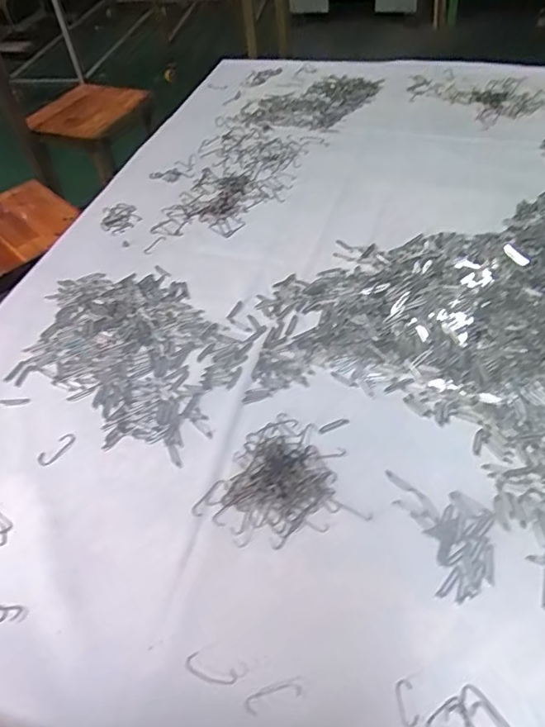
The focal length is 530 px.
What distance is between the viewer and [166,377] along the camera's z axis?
604mm

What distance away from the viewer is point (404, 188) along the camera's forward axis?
0.79 meters

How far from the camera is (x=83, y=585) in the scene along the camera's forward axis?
45.8 cm

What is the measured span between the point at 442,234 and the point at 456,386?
0.854ft

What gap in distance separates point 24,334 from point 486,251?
576 millimetres

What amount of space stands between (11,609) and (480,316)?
21.30 inches

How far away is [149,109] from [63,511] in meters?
1.39

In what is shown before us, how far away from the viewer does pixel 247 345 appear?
2.044ft

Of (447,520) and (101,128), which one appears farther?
(101,128)

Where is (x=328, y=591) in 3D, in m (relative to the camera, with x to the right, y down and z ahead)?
(0.046, 0.188, 0.437)

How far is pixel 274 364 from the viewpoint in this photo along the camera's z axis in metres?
0.60

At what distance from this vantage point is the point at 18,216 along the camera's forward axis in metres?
1.10

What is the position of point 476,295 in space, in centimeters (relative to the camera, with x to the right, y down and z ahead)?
(23.3, -7.8, 60.2)

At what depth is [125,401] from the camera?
584 mm

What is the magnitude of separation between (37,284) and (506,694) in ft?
2.29

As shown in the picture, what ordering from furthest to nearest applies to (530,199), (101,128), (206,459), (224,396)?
(101,128) > (530,199) > (224,396) > (206,459)

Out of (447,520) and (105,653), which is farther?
(447,520)

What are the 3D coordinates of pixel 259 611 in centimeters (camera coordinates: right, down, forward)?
(-1.0, 20.3, 43.1)

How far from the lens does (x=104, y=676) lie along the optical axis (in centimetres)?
41.1

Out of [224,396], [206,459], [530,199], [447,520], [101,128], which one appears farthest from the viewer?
[101,128]

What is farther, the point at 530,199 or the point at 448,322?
the point at 530,199

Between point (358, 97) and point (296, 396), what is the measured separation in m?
0.72

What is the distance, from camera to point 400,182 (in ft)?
2.64
